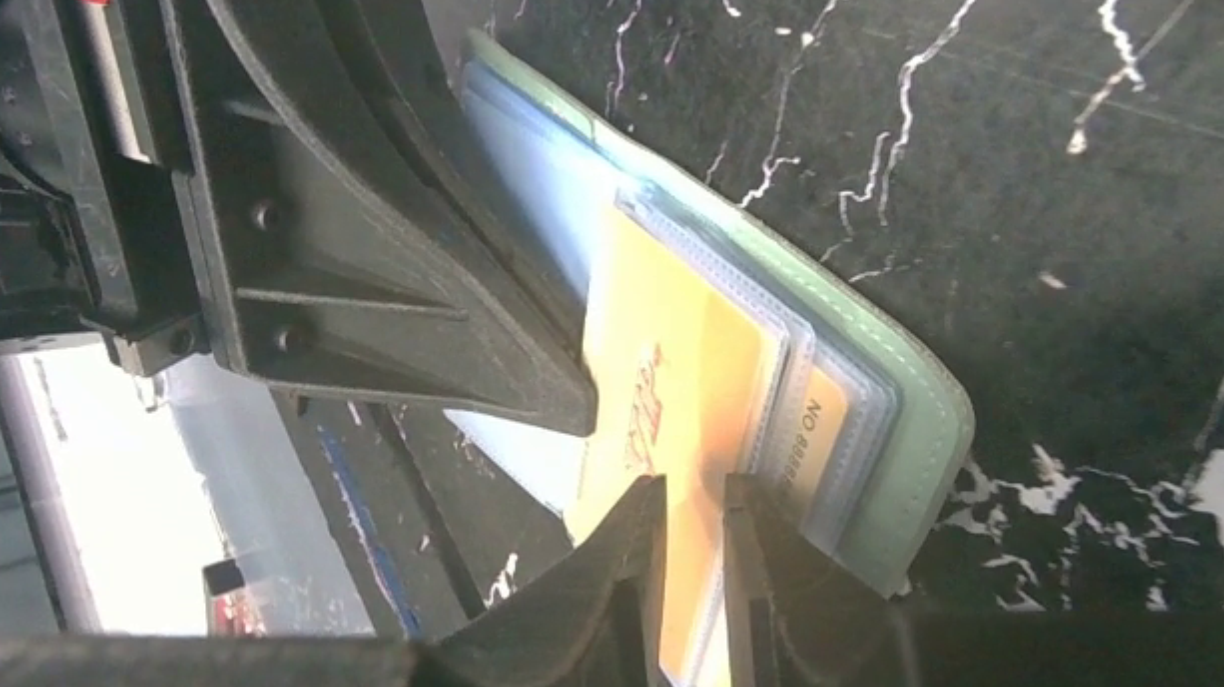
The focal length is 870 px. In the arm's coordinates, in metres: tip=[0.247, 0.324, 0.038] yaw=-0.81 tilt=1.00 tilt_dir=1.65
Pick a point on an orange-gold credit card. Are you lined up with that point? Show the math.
Orange-gold credit card: at (683, 356)
Where the gripper would land if lowered vertically: (724, 460)
Gap right in the picture ≈ -0.012 m
Gap up in the picture ≈ 0.017 m
Picture right, in the arm's axes = (cos(yaw), sin(yaw)) = (cos(-0.81), sin(-0.81)) = (0.689, -0.724)
Picture up, in the arm's axes = (-sin(yaw), cos(yaw)) = (0.724, 0.689)
Move = gap right × picture right + gap up × picture up = -0.012 × (0.689, -0.724) + 0.017 × (0.724, 0.689) = (0.004, 0.020) m
Goal = tip + move = (0.247, 0.324) + (0.004, 0.020) = (0.251, 0.344) m
Distance to move = √(0.004² + 0.020²) = 0.02040 m
Lined up (within 0.02 m)? 0.02040 ≥ 0.02, so no
